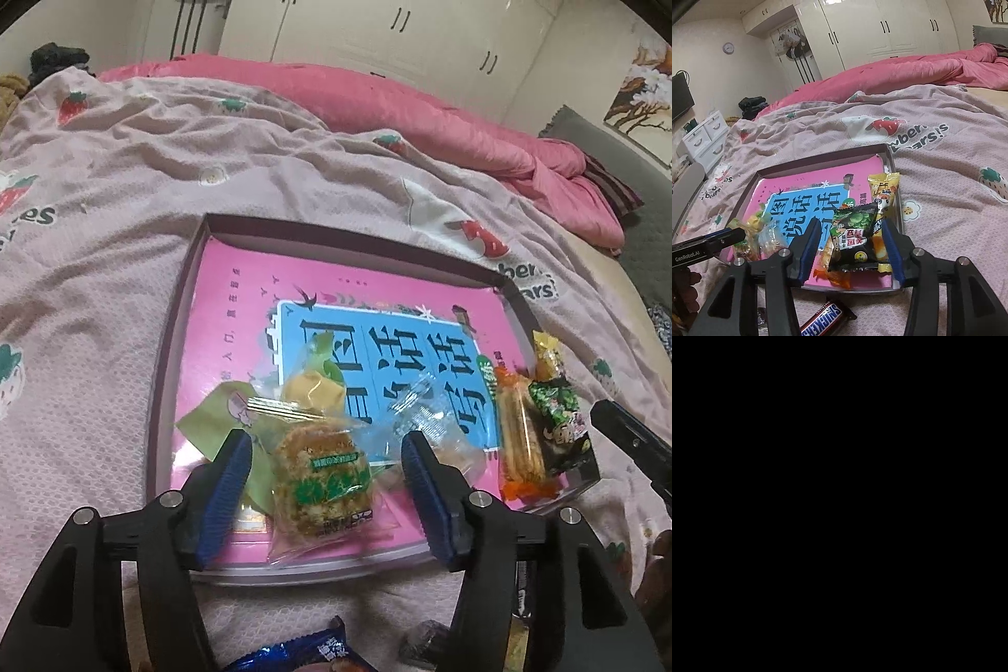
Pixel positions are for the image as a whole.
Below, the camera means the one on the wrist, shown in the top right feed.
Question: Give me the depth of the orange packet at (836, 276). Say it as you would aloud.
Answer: thirteen centimetres

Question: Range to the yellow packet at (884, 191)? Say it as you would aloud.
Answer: seventeen centimetres

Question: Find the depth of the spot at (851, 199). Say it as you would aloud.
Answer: twenty-three centimetres

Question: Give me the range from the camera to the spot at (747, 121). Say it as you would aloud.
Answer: sixty-nine centimetres

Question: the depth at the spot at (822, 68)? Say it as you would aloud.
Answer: two hundred twenty centimetres

